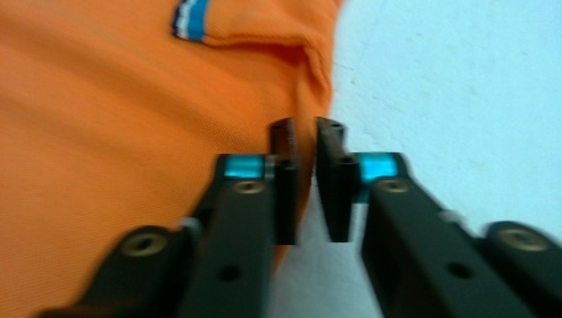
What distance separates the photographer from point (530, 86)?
0.149 meters

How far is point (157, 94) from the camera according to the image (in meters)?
0.119

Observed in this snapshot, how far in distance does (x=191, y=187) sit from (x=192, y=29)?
0.260ft

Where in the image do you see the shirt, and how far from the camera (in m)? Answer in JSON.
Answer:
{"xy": [100, 100], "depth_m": 0.118}

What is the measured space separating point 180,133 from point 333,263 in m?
0.075

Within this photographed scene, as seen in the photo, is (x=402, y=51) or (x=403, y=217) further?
(x=402, y=51)

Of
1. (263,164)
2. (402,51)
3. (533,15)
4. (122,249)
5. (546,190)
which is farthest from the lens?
(533,15)

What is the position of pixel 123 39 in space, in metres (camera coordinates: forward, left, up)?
(0.134, 0.073, 0.056)

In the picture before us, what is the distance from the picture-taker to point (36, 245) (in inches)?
3.72

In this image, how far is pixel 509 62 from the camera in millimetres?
155

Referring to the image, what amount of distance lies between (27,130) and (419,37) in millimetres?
188

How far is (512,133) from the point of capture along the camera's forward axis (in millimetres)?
134

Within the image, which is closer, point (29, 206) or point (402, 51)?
point (29, 206)

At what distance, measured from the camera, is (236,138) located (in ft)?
0.369

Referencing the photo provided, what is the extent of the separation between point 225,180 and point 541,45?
7.77 inches

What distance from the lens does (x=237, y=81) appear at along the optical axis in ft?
0.421

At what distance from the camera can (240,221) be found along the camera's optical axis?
0.206 ft

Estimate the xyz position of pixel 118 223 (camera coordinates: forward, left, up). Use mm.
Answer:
(100, 56, -23)
